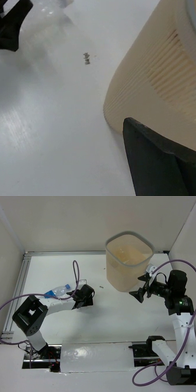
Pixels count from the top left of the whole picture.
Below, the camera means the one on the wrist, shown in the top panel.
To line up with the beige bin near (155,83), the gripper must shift right.
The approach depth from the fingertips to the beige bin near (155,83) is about 105 mm.
